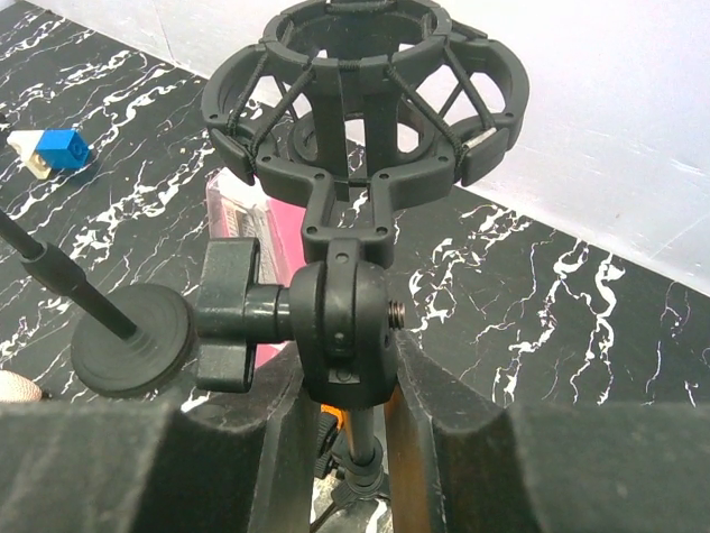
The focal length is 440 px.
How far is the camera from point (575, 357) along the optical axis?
0.389 meters

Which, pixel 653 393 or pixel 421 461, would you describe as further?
pixel 653 393

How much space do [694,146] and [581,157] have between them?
0.274 feet

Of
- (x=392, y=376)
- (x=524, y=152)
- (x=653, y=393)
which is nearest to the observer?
(x=392, y=376)

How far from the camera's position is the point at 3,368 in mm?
397

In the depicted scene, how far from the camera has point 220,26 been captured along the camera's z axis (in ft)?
1.743

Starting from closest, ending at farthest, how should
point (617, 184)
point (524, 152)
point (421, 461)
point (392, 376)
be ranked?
point (421, 461) → point (392, 376) → point (617, 184) → point (524, 152)

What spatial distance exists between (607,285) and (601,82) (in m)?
0.191

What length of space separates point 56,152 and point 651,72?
1.937 ft

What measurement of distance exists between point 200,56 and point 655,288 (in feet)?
2.012

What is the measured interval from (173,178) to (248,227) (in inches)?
12.18

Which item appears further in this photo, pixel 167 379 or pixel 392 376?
pixel 167 379

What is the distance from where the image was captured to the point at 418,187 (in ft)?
0.340

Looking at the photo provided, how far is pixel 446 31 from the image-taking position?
0.371ft

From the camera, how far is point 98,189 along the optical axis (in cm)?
51.1

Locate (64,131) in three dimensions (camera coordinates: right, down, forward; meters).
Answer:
(-0.342, -0.158, 0.515)

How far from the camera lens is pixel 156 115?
577mm

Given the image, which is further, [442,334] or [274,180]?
[442,334]

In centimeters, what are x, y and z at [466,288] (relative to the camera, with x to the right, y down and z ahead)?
(10.8, 2.2, 42.8)

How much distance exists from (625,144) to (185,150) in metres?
0.470

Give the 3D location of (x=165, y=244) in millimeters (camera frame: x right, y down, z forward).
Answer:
(-201, -24, 466)

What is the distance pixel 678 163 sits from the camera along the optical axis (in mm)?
355

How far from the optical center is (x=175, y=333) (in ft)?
1.291
